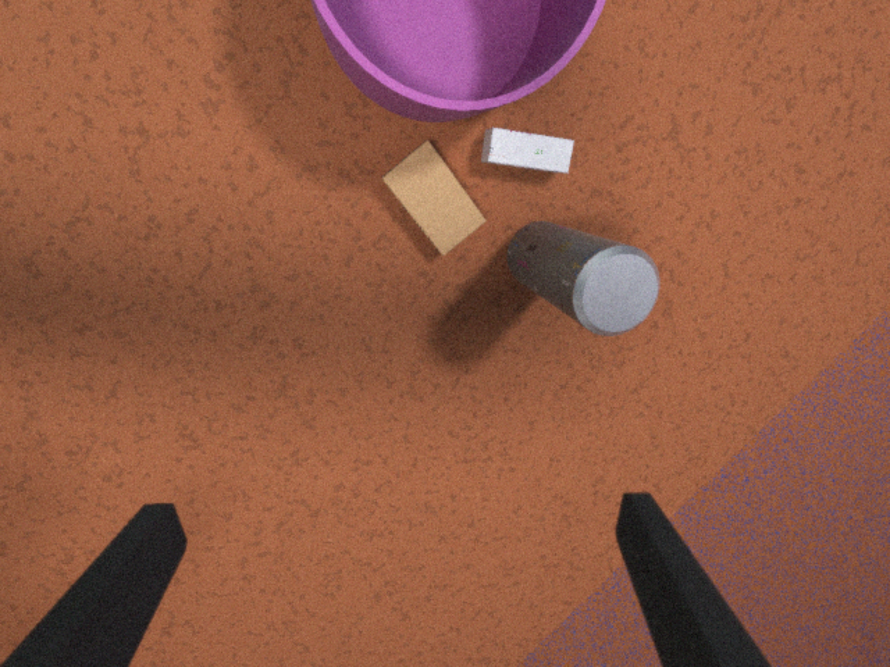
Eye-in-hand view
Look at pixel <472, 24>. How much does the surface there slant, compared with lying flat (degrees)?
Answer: 0°
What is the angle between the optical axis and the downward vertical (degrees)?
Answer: 22°
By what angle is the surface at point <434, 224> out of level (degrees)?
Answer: 0°
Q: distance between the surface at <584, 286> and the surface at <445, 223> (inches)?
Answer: 5.2 inches
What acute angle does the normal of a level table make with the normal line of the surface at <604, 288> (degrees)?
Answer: 0°
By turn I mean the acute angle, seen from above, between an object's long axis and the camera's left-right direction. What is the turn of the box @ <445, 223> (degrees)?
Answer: 52°
